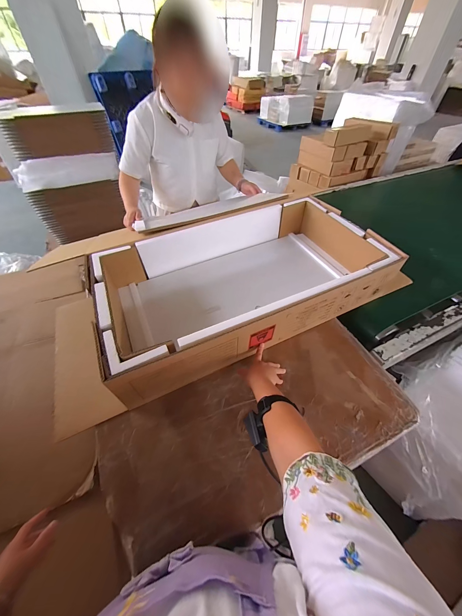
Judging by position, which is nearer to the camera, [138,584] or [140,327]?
[138,584]

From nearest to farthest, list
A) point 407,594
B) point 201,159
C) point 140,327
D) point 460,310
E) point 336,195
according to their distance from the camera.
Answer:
point 407,594
point 140,327
point 460,310
point 201,159
point 336,195

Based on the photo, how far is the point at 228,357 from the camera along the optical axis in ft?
2.051

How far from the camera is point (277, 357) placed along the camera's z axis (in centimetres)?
69.1

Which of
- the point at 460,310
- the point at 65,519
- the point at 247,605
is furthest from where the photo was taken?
the point at 460,310

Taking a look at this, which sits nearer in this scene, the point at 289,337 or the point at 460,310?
the point at 289,337

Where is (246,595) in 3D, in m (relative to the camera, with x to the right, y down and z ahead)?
(0.012, 0.236, 0.190)

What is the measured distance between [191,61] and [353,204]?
2.009 metres

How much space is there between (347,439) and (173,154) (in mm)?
1220

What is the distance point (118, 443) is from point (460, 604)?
145.3cm

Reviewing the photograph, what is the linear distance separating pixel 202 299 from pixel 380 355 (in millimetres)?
595

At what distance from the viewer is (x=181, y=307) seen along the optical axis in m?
0.803

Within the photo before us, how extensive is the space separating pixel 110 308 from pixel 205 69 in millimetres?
976

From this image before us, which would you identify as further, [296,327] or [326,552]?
[296,327]

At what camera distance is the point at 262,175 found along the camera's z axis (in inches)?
87.38

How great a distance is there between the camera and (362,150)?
1765mm

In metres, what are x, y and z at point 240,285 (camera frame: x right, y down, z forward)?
(0.035, -0.086, 0.889)

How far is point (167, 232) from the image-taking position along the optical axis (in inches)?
33.07

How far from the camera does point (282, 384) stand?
63.3cm

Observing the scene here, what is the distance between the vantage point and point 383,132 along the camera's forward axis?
1740 millimetres

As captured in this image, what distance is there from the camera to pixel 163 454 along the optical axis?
0.521 m

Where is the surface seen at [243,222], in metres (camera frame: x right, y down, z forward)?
(0.053, -0.352, 0.949)

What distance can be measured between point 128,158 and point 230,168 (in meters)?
0.528
